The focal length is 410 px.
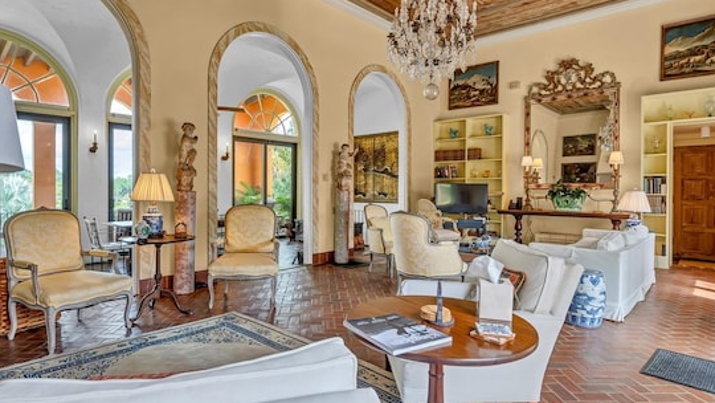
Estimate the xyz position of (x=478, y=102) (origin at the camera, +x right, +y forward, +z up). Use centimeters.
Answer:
(251, 860, 205)

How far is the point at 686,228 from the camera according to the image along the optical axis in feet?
24.3

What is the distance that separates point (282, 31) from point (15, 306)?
468cm

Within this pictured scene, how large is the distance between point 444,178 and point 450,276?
4569 millimetres

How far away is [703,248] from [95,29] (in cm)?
1054

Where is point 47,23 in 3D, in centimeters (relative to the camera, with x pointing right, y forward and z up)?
(-456, 583, 262)

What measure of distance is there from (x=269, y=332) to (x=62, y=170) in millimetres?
5348

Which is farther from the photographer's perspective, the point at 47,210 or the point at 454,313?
the point at 47,210

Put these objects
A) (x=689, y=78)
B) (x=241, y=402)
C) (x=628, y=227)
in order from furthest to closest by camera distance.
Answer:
(x=689, y=78)
(x=628, y=227)
(x=241, y=402)

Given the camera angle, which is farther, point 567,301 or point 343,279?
point 343,279

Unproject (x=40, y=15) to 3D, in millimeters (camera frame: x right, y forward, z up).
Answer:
(-4545, 5677, 2667)

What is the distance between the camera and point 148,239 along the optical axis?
4.00m

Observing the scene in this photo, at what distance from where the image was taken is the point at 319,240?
668cm

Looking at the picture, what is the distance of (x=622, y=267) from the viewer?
400 cm

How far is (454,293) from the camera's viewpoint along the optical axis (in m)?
2.67

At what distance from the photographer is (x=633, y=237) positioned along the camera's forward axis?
4552 mm

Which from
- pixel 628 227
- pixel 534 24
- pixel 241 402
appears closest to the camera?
pixel 241 402

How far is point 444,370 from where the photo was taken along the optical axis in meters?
2.08

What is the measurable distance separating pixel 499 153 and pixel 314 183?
3.95m

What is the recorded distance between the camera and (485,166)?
853cm

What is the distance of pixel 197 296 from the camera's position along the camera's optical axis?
15.2 ft

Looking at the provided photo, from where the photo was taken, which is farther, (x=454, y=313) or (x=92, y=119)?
(x=92, y=119)

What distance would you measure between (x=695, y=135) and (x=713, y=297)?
11.5 ft
